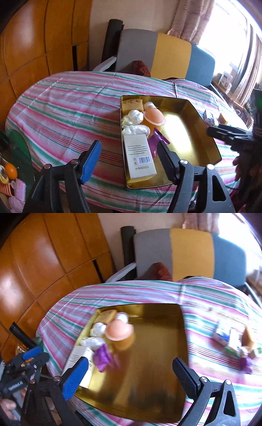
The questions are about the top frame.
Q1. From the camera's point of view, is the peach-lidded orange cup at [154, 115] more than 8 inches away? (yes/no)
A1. Yes.

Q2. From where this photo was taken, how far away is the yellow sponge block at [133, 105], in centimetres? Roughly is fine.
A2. About 31 centimetres.

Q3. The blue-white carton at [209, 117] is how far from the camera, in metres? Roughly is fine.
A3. About 0.35 metres.

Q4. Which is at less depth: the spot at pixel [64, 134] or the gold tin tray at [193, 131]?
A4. The spot at pixel [64, 134].

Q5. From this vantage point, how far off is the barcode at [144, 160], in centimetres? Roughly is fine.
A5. About 17 centimetres.

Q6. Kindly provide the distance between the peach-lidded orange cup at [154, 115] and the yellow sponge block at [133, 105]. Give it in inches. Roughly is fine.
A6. About 3 inches.

